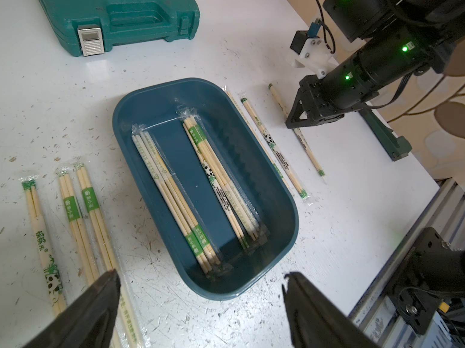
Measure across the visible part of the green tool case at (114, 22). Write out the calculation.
Actual span ≈ 23.7 cm
Opposite edges: (50, 22), (198, 22)
Span in pixels = 198 − 50 = 148 px
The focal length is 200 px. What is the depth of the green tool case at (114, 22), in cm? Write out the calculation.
Depth = focal length × actual span ÷ span in pixels = 200 × 23.7 ÷ 148 = 32.0 cm
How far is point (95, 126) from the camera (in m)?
0.28
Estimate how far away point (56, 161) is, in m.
0.25
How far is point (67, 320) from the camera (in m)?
0.07
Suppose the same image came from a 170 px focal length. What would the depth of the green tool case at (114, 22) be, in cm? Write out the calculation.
Depth = focal length × actual span ÷ span in pixels = 170 × 23.7 ÷ 148 = 27.2 cm
